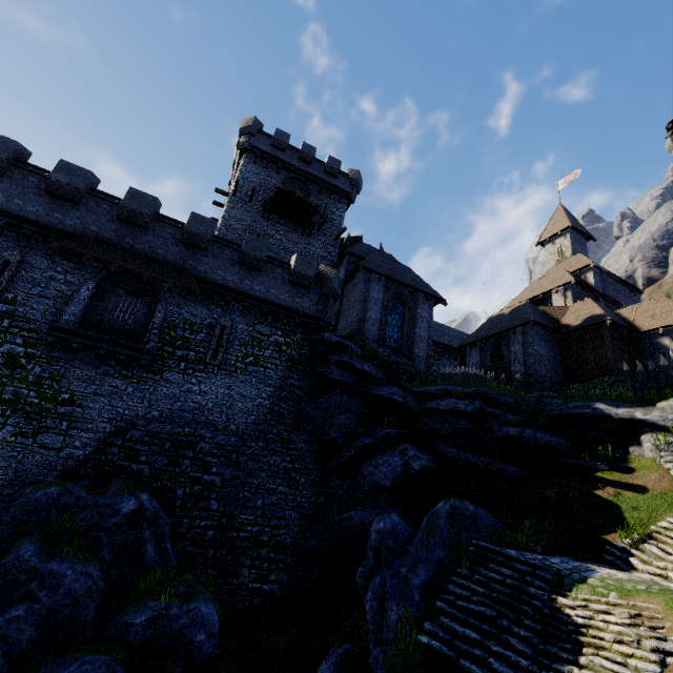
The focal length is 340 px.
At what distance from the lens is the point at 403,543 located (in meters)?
11.3

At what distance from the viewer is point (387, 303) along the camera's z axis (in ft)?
74.3

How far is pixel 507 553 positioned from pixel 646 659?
12.4 feet

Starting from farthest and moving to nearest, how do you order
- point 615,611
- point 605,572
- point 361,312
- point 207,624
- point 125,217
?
point 361,312, point 125,217, point 207,624, point 605,572, point 615,611

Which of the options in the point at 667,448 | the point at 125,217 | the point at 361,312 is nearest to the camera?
the point at 667,448

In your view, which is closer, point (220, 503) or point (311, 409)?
point (220, 503)

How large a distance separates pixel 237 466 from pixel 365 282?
13.5 meters

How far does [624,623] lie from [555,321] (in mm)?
22274

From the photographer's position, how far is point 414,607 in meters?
9.21

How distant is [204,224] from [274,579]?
1737 cm

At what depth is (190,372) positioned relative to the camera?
16.5 metres

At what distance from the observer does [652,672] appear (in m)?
6.14

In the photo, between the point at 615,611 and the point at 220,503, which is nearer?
the point at 615,611

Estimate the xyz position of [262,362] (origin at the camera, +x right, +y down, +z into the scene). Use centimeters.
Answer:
(-399, 139, 1809)

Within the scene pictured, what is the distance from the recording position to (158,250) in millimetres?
17141

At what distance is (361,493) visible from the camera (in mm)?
15680

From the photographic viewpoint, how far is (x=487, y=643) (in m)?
7.61

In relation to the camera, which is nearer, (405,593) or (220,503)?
(405,593)

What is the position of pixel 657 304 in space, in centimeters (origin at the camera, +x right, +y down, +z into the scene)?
(2220, -222, 2325)

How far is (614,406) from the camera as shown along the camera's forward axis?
14.8 metres

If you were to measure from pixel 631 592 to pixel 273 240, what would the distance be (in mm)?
26489

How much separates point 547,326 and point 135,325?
25.5 metres

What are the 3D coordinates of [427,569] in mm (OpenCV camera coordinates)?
(2735, 7003, 10117)
